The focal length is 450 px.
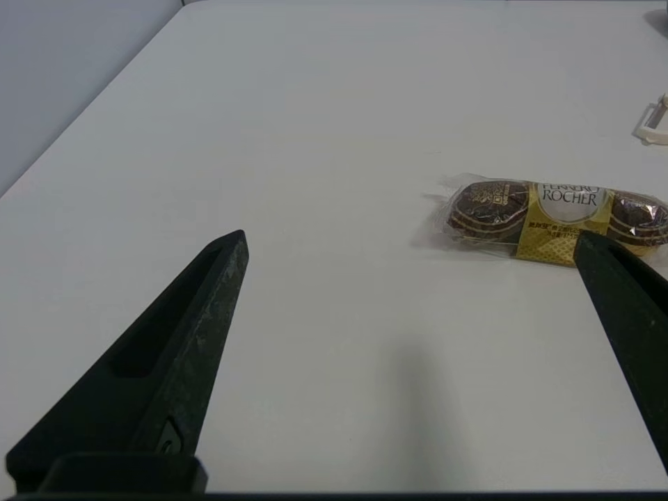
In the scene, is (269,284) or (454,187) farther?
(454,187)

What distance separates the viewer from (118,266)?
27.0 cm

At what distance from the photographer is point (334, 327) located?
0.224 metres

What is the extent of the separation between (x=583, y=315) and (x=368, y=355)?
0.109 m

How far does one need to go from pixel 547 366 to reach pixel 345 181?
17.2 cm

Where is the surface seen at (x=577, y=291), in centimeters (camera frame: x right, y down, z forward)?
(12.7, 2.2, 22.3)

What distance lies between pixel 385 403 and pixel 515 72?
1.116ft

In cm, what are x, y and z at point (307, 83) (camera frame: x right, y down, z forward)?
(-2.3, -15.1, 41.0)

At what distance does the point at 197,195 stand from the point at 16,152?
0.160 metres

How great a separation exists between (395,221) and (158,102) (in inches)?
10.20

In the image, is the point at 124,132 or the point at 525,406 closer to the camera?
the point at 525,406

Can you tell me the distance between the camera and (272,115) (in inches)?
14.80

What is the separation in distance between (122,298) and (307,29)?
1.271 feet

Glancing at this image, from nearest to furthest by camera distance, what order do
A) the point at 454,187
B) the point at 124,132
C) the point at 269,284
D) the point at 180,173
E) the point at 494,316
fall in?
the point at 494,316
the point at 269,284
the point at 454,187
the point at 180,173
the point at 124,132

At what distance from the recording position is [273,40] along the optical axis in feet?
1.617

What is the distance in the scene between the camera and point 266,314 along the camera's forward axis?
23.3cm

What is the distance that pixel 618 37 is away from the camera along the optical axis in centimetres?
43.8

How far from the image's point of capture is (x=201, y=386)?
0.295ft

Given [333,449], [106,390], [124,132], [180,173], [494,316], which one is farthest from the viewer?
[124,132]

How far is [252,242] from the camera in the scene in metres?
0.272

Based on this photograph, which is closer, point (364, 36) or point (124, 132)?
point (124, 132)

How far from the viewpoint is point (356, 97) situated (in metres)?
0.386

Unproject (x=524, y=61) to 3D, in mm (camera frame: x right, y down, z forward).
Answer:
(182, -181, 413)
